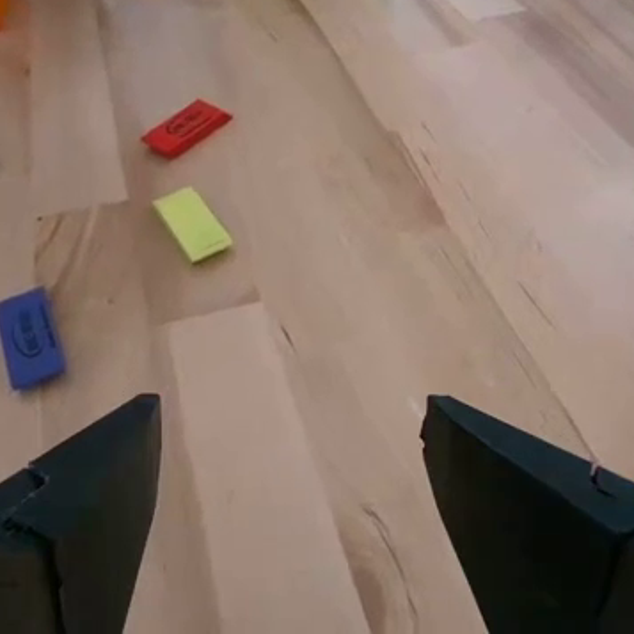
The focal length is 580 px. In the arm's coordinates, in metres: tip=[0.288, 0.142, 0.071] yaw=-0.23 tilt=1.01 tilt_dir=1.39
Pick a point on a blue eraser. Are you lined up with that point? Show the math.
Blue eraser: at (32, 357)
Going straight down, the gripper lands at: (299, 547)
Error right in the image ≈ -0.098 m
Error up in the image ≈ 0.069 m
Image right, in the arm's axes = (cos(yaw), sin(yaw)) = (cos(-0.23), sin(-0.23)) = (0.974, -0.228)
Image up, in the arm's axes = (-sin(yaw), cos(yaw)) = (0.228, 0.974)
Move = error right × image right + error up × image up = -0.098 × (0.974, -0.228) + 0.069 × (0.228, 0.974) = (-0.080, 0.090) m
New position = tip + move = (0.288, 0.142) + (-0.080, 0.090) = (0.208, 0.232) m
Distance to move = √((-0.080)² + 0.090²) = 0.120 m
Lined up (within 0.02 m)? 0.120 ≥ 0.02, so no
